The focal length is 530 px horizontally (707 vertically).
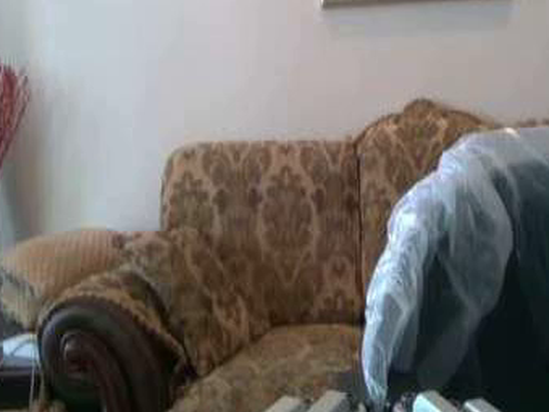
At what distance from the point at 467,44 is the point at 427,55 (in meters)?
0.176

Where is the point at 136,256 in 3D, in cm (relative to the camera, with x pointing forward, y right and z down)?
(162.8, -40.2, 11.1)

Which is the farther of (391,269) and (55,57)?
(55,57)

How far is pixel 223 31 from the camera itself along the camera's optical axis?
2316 millimetres

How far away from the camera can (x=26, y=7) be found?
2.442 m

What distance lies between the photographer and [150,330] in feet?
4.936

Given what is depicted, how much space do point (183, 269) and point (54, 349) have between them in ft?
1.230

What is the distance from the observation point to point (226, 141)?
233.1 cm

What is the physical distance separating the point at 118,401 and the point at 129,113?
3.878ft

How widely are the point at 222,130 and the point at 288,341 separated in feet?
2.918

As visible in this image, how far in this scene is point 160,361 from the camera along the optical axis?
149.8cm

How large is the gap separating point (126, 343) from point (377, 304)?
1.353m

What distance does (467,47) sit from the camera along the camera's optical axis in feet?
7.088

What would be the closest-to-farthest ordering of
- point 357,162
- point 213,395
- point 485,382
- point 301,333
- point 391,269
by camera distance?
1. point 391,269
2. point 485,382
3. point 213,395
4. point 301,333
5. point 357,162

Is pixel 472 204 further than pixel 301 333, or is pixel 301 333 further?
pixel 301 333

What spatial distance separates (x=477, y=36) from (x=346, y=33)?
22.06 inches

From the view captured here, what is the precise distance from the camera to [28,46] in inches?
96.36

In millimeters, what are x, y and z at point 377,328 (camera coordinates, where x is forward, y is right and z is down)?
(201, 40, 36)

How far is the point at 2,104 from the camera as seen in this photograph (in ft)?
7.913

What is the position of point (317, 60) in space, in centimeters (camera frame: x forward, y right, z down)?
(226.0, 19.0, -47.0)

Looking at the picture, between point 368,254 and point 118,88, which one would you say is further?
point 118,88

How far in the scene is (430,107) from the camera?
2.087m

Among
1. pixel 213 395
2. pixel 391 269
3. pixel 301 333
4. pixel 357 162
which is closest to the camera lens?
pixel 391 269
